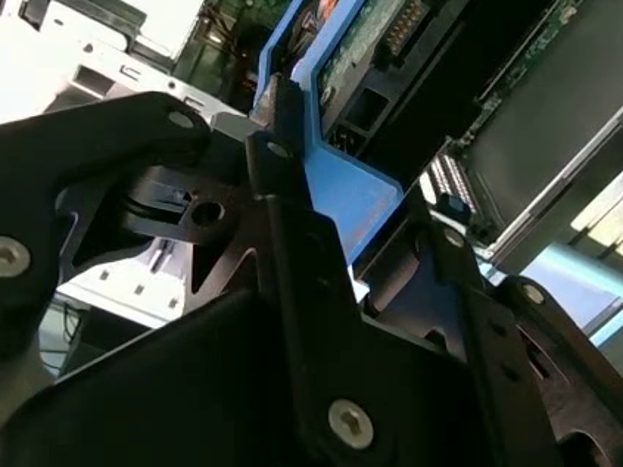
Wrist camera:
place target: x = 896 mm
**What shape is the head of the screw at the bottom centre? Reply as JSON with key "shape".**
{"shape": "round"}

**Find which of the surface at <283, 246> and the surface at <432, 33> lies farther from the camera.**
the surface at <432, 33>

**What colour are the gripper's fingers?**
Black.

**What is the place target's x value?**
The place target's x value is 896 mm.

**Is the separation between the spot at pixel <338, 201> and the camera under 20 cm? Yes or no?**
yes

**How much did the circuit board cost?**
Can't tell from the photo.

